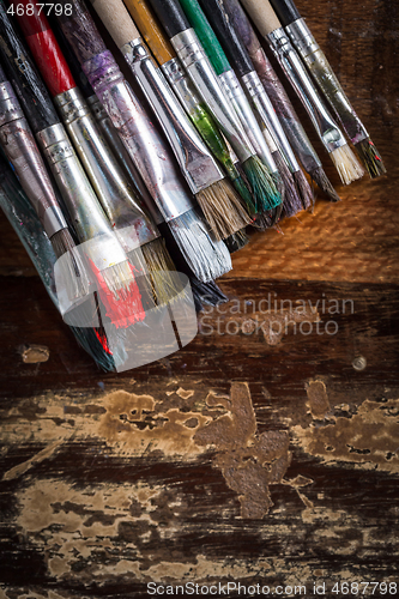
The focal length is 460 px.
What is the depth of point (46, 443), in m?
0.14
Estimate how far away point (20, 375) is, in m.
0.14
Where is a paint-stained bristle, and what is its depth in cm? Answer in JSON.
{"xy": [200, 247], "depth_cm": 12.7}
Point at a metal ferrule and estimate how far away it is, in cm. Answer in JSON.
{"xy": [138, 135], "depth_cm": 12.3}
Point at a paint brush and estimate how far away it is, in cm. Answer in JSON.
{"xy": [151, 205], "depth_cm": 12.9}
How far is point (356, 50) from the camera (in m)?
0.14
